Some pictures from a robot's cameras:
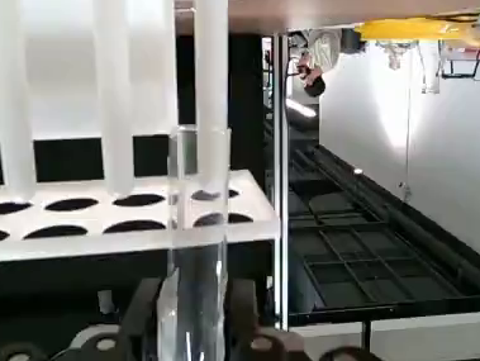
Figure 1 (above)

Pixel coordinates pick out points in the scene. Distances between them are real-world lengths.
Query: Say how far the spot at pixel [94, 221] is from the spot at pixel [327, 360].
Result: 0.109 m.
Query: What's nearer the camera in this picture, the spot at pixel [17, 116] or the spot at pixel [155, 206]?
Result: The spot at pixel [17, 116].
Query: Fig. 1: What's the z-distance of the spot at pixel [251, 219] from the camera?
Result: 0.186 m.
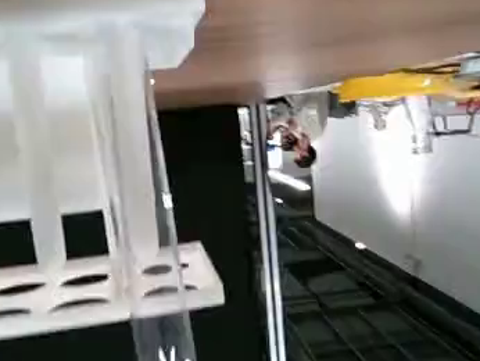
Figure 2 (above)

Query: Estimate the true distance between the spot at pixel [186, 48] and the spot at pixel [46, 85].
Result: 0.050 m.
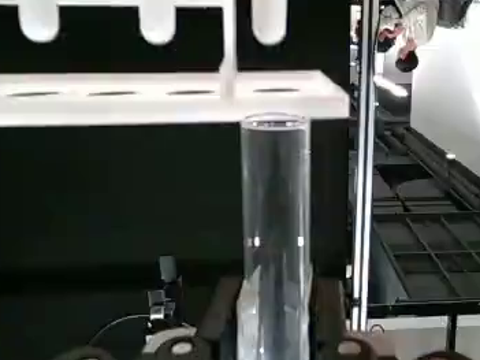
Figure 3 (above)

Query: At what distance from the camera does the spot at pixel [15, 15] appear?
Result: 1.313 m.
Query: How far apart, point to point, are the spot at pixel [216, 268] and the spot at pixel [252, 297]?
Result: 1.363 m.
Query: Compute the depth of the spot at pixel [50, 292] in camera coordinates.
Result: 1.526 m.
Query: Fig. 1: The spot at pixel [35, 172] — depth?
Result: 0.141 m.
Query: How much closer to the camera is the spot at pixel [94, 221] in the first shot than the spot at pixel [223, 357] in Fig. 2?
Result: 1.259 m.
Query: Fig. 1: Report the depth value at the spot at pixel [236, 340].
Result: 0.117 m.
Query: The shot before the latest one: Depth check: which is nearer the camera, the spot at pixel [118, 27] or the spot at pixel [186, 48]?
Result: The spot at pixel [118, 27].
